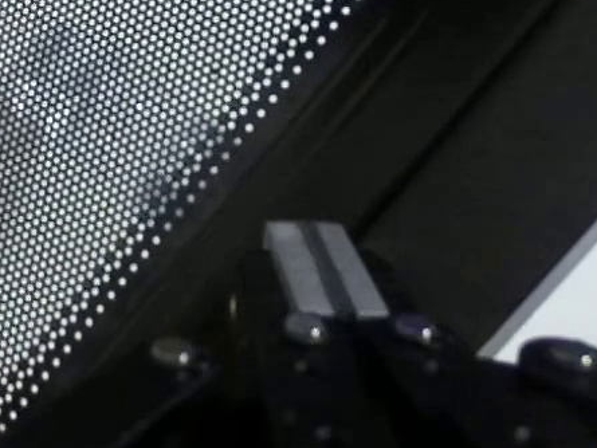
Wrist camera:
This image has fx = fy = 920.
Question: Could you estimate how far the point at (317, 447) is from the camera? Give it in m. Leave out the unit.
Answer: 0.098

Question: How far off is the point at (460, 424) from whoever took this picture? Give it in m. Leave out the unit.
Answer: 0.107

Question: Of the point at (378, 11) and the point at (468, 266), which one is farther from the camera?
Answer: point at (378, 11)

